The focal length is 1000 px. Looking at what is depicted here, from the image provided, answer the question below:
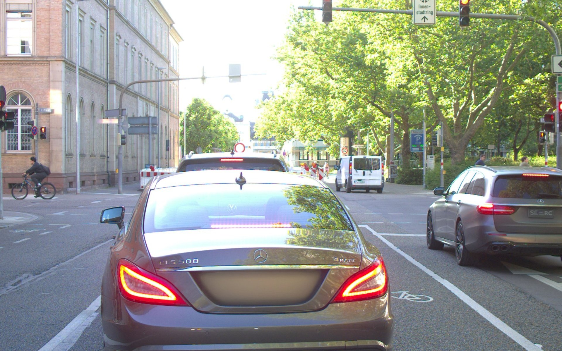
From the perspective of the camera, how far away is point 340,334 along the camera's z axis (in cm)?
575

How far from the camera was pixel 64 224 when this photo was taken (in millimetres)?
24488

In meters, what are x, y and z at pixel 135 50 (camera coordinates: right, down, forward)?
(-8.97, -7.54, 62.63)

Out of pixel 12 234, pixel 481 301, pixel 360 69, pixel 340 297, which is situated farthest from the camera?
pixel 360 69

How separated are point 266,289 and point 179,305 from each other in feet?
1.67

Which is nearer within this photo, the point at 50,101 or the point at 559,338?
the point at 559,338

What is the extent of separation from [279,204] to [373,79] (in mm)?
58574

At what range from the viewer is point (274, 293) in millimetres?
5712

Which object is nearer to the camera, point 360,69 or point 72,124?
point 72,124

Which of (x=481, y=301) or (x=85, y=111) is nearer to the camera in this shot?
(x=481, y=301)

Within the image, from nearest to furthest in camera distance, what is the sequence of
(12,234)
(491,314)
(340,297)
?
(340,297) < (491,314) < (12,234)

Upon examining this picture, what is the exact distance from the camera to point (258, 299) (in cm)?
572

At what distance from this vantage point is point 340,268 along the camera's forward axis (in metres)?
5.75

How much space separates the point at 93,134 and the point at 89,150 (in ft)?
2.68

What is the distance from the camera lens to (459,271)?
14.1 meters

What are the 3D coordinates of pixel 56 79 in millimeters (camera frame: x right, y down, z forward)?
(-9873, -4079, 44373)

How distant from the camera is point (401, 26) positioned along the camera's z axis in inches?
1920

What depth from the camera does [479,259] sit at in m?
14.4

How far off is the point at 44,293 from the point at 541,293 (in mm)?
5843

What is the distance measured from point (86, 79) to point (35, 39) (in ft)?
9.83

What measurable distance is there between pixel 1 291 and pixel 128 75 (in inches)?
1898

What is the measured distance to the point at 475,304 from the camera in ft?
35.3

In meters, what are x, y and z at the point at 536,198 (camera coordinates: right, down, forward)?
(3.49, 0.36, 13.63)
